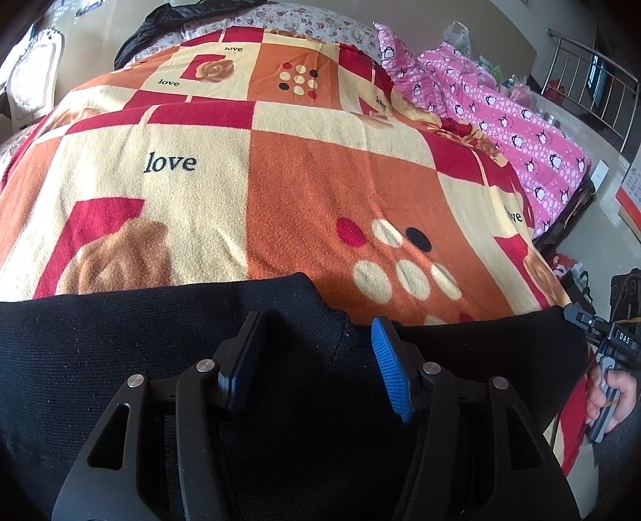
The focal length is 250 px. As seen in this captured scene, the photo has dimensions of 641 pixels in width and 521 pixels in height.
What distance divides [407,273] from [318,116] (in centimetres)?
21.3

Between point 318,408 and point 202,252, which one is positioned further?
point 202,252

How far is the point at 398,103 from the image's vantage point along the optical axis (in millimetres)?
763

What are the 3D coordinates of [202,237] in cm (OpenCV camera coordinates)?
(-8.3, -1.9, 16.5)

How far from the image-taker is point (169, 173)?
18.2cm

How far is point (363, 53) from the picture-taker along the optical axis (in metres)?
0.643

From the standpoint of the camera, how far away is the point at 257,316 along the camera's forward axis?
11.0 cm

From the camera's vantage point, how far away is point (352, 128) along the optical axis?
0.271 m

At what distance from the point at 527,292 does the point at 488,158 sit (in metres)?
0.292

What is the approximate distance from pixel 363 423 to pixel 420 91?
1136 millimetres

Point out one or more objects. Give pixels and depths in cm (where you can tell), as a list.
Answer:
- black pants [119,341]: 9.5 cm
- patterned blanket [304,180]: 21.9 cm
- pink quilt [521,132]

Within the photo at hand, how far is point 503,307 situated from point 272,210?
0.776 feet

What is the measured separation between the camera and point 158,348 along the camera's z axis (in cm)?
10.1

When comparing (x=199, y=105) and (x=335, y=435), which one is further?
(x=199, y=105)

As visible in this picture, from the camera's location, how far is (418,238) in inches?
8.96

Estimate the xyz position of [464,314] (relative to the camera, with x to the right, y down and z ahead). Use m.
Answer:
(0.120, 0.041, 0.173)

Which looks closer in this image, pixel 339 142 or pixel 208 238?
pixel 208 238

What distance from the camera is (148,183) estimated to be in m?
0.172
